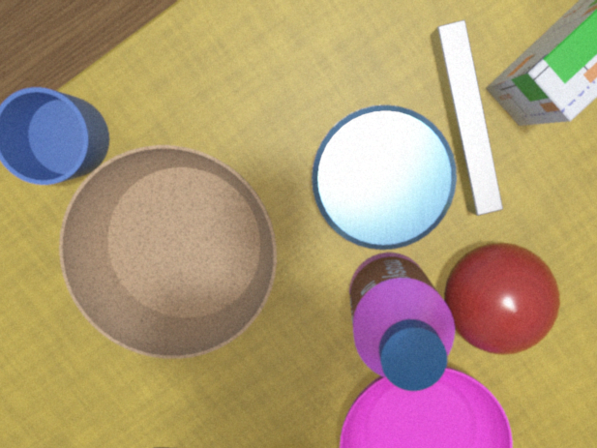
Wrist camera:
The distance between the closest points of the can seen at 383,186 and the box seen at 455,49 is 0.007 m.
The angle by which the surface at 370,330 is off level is 62°.
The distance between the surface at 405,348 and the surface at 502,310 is 0.083 m.
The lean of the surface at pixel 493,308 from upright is 67°.
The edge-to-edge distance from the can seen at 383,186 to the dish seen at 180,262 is 0.028 m.
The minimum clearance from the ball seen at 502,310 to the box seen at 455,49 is 0.018 m.
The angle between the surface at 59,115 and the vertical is 90°.
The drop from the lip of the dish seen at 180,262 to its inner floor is 0.037 m.
